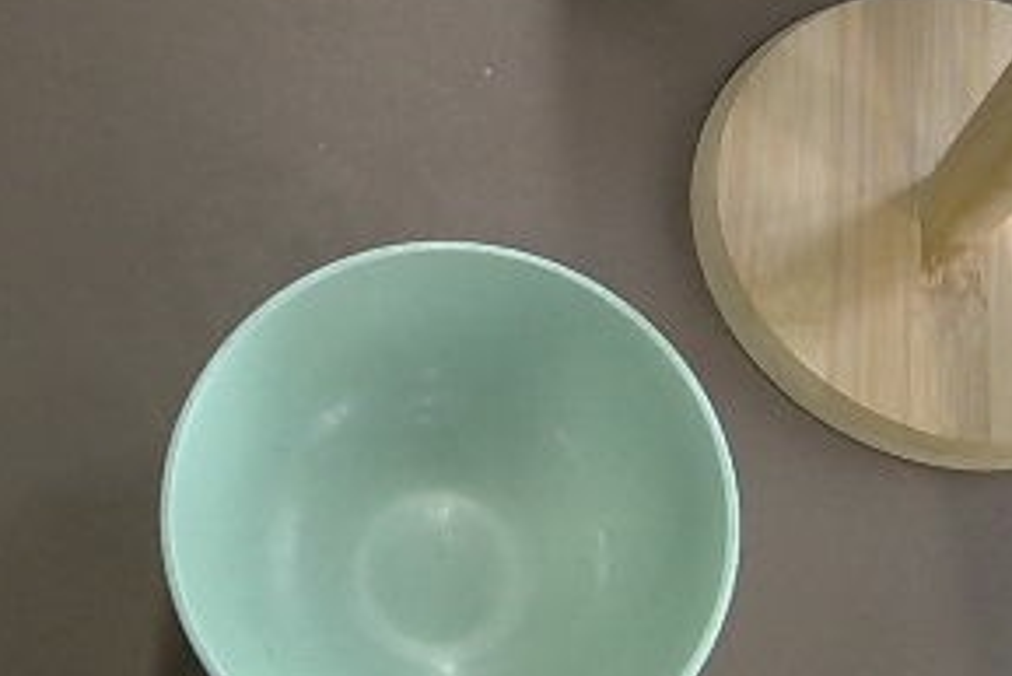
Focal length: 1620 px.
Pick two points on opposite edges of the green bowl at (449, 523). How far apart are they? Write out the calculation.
Real size: about 13.3 cm
Edges: (162, 521), (737, 521)
Size in the image = 737 - 162 = 575 px
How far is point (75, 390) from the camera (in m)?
0.441
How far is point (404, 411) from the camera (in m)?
0.420
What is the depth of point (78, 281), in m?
0.453
